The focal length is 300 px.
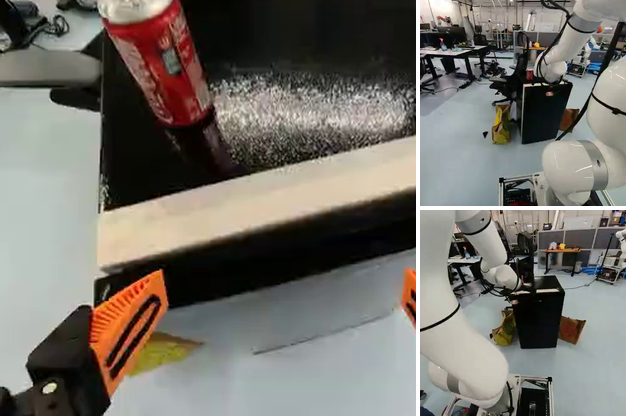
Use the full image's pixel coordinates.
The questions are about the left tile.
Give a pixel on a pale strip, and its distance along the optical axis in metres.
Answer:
(348, 177), 0.238 metres

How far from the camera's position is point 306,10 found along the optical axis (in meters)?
0.375

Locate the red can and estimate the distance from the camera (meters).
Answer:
(160, 56), 0.251 meters

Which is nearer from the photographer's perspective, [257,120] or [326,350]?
[257,120]

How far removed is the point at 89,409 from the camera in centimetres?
12.9

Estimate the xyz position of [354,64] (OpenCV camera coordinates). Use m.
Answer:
(0.160, -0.161, 0.310)

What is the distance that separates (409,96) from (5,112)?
1994 millimetres

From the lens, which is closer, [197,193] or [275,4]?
[197,193]

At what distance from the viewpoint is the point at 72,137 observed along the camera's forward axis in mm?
1613

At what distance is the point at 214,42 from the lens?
0.381m

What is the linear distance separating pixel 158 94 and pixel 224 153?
7.5 centimetres

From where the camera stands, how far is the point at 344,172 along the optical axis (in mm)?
241

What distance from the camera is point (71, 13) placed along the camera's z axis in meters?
2.169

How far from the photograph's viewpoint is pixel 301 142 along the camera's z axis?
27.7 cm

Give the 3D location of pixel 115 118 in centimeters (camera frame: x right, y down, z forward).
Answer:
(-9.3, -9.4, 35.2)

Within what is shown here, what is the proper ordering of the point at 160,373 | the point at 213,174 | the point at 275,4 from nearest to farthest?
the point at 213,174
the point at 275,4
the point at 160,373

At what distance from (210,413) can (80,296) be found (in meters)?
0.608

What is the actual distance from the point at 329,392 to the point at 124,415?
606 mm

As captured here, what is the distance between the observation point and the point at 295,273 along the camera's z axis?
22.7cm
